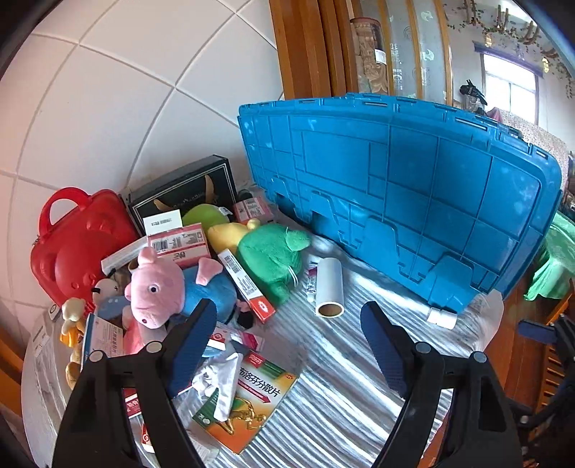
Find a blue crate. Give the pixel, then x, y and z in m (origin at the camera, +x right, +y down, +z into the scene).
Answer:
(403,187), at (0.133, -0.063, 0.220)

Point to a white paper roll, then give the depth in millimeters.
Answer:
(329, 284), 344 millimeters

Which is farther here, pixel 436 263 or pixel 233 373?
pixel 233 373

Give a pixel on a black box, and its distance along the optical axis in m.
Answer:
(183, 194), 0.482 m

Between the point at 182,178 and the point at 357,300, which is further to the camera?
the point at 182,178

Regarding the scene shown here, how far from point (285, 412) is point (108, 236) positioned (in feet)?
1.518

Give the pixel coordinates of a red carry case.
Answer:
[76, 248]

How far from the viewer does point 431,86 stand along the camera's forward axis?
3.112 ft

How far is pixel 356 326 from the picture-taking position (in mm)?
318

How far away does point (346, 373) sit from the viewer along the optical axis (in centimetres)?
26.0

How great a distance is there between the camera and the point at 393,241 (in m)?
0.268

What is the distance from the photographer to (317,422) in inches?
8.35

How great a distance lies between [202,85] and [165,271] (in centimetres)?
65.1

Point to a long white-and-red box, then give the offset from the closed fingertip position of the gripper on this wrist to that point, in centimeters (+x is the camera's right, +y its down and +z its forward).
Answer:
(244,284), offset (-6.5, 3.1, 20.9)

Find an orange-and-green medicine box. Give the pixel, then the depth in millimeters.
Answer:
(252, 403), 228 millimeters

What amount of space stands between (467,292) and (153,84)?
0.887m

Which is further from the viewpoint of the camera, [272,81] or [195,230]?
[272,81]

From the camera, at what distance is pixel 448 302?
0.881ft

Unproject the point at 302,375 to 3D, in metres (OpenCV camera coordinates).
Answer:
(0.023, 0.185, 0.269)

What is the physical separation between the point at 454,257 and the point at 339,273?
0.198 m

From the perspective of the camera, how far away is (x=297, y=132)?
311 mm

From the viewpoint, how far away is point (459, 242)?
0.187 metres

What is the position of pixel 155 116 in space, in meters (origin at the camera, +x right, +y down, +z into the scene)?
(-0.407, -0.392, 0.513)
